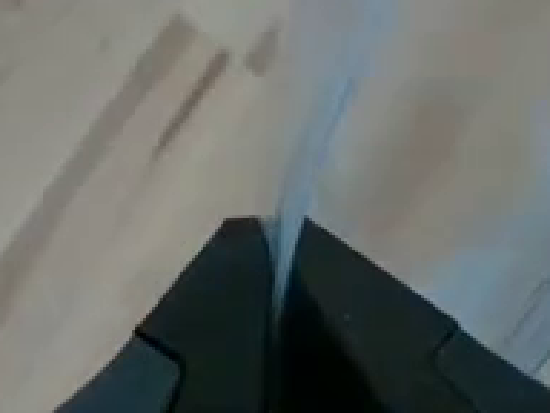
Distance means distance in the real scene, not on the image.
dist the spot at (233,156) to the spot at (539,98):
5.7 inches
distance camera to the spot at (539,98):
15.6 inches
straight-line distance the spot at (107,47) to the spot at (511,242):
7.7 inches
camera range to the spot at (233,156):
13.1 inches
camera depth of the spot at (511,242):
15.8 inches
